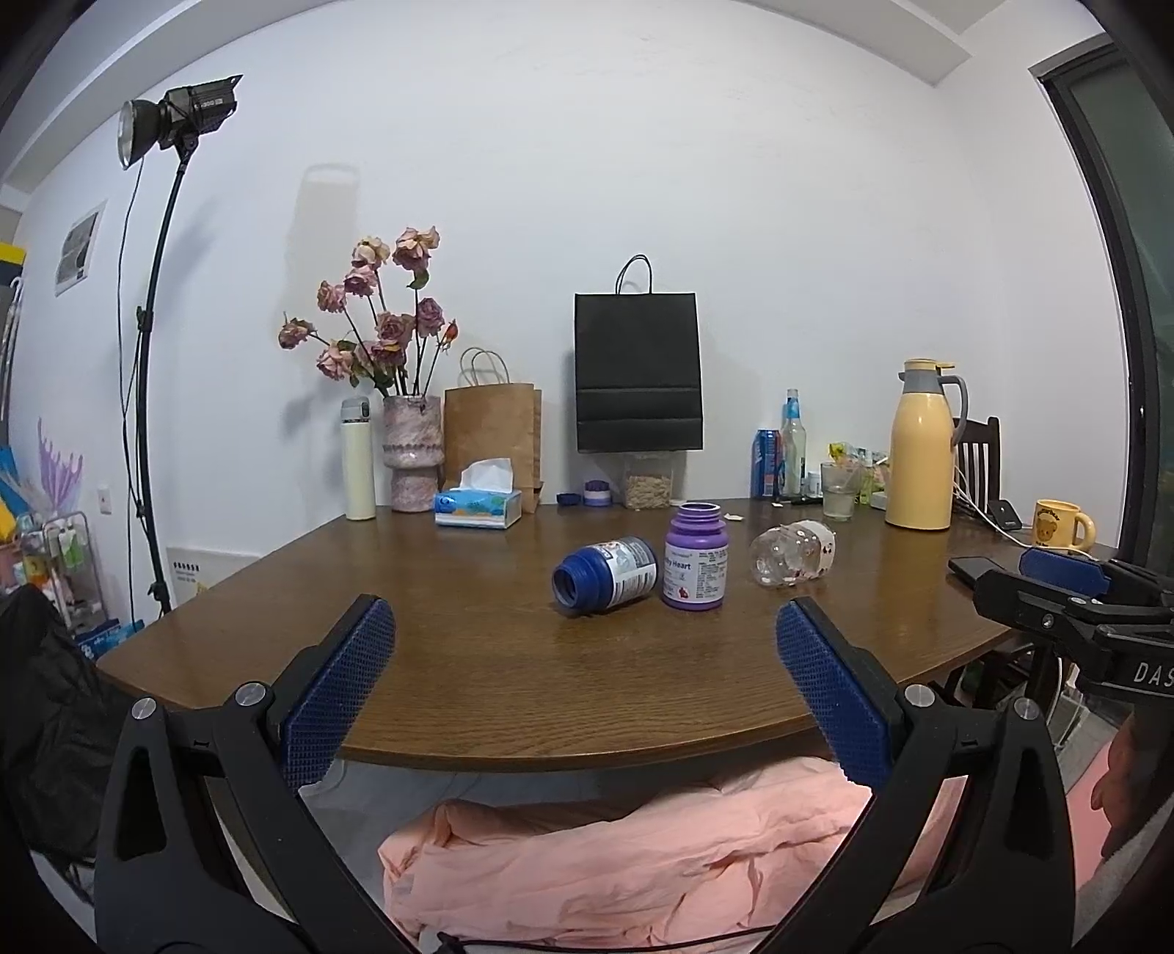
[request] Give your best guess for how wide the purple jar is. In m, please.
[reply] Approximately 0.061 meters.
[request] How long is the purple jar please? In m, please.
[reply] It measures roughly 0.105 meters.
